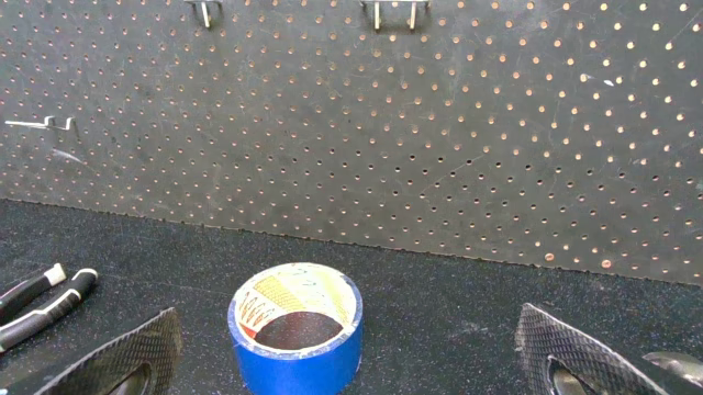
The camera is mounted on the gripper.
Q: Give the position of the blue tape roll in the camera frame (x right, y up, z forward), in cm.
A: [-2.2, -10.7, 22.4]
